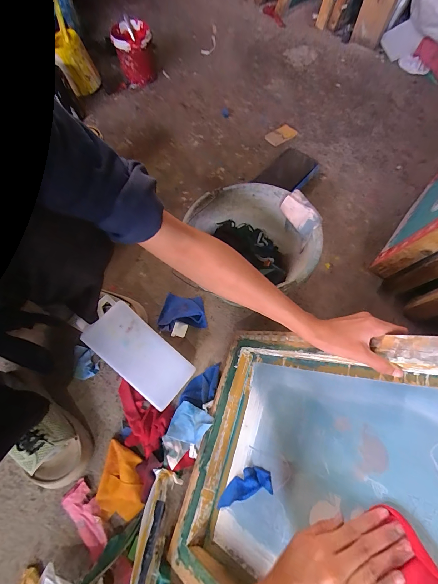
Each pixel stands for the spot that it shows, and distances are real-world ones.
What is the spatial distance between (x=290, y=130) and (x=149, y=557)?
3.301 feet

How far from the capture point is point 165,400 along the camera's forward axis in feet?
1.551

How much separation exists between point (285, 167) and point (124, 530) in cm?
88.1

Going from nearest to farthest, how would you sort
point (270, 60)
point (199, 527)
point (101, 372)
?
1. point (199, 527)
2. point (101, 372)
3. point (270, 60)

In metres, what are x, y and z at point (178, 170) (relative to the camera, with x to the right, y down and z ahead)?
(-0.117, -0.349, 0.778)

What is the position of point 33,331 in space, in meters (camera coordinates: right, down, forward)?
(-0.401, 0.085, 0.583)

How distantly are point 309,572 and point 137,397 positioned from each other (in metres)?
0.364

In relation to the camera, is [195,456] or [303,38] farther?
[303,38]

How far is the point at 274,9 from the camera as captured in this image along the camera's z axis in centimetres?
110.0

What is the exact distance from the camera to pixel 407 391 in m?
0.323

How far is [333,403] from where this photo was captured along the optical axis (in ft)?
1.243

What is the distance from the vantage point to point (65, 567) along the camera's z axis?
43.2 centimetres

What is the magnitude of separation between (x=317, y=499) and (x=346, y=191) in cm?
68.2

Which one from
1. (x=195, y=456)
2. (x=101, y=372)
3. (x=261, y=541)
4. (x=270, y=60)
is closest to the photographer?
(x=261, y=541)

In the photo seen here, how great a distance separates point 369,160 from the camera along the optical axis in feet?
2.509

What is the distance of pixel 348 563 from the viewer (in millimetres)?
269

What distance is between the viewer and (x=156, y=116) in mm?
880

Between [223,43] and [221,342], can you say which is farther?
[223,43]

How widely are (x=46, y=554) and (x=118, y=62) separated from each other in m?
1.350

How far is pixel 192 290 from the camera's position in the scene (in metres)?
0.619

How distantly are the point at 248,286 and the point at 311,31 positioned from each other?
4.125 ft

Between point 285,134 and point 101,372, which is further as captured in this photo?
point 285,134

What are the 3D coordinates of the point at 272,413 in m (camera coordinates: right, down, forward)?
(0.087, 0.199, 0.442)
